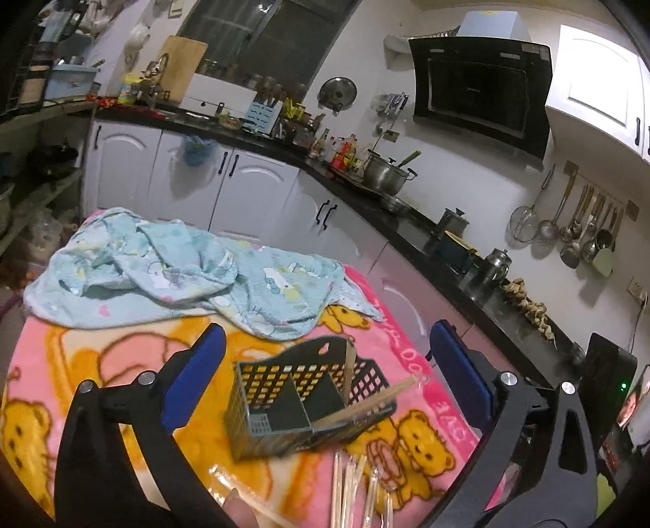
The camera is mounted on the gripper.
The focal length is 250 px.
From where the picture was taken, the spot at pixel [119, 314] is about 0.276 metres away.
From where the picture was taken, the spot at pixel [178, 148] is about 1.013 metres away.
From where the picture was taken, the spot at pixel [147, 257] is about 0.367 metres away.
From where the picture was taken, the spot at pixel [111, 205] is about 0.973 metres away.
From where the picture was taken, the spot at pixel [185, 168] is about 1.087 metres away.
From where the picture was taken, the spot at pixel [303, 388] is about 0.272 metres away.
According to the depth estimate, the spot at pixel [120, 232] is 0.387 metres from the camera.
